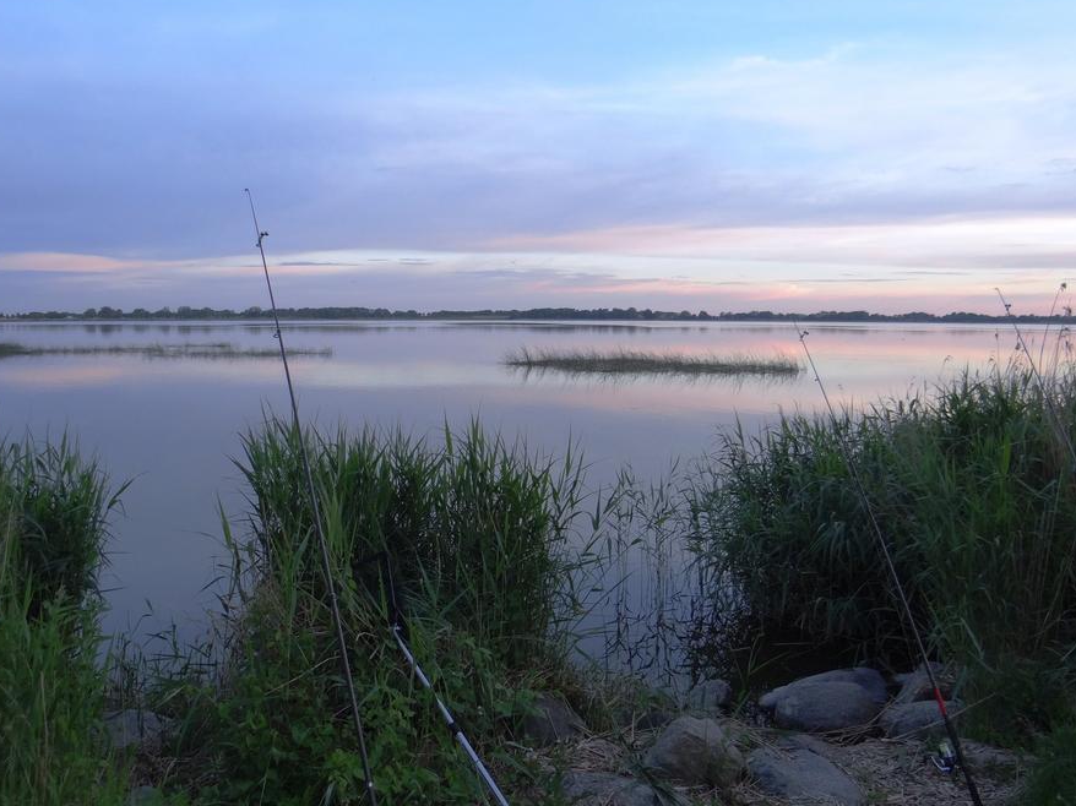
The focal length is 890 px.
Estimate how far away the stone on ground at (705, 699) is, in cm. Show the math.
Edge pixels: (686, 697), (730, 697)
Physical span ~ 32.3 cm
Apparent span = 730 - 686 = 44 px
Depth = focal length * physical span / apparent span = 890 * 32.3 / 44 = 653.3 cm
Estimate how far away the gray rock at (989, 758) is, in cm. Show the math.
Edge pixels: (963, 750), (1023, 766)
Physical span ~ 29.9 cm
Apparent span = sqrt((1023 - 963)**2 + (766 - 750)**2) = 62 px
Depth = focal length * physical span / apparent span = 890 * 29.9 / 62 = 429.2 cm
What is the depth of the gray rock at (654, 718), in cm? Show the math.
Edge pixels: (634, 718), (675, 715)
Physical span ~ 24.8 cm
Apparent span = sqrt((675 - 634)**2 + (718 - 715)**2) = 41 px
Depth = focal length * physical span / apparent span = 890 * 24.8 / 41 = 538.3 cm
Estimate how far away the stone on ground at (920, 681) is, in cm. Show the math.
Edge pixels: (898, 684), (955, 680)
Physical span ~ 37.3 cm
Apparent span = sqrt((955 - 898)**2 + (684 - 680)**2) = 57 px
Depth = focal length * physical span / apparent span = 890 * 37.3 / 57 = 582.4 cm
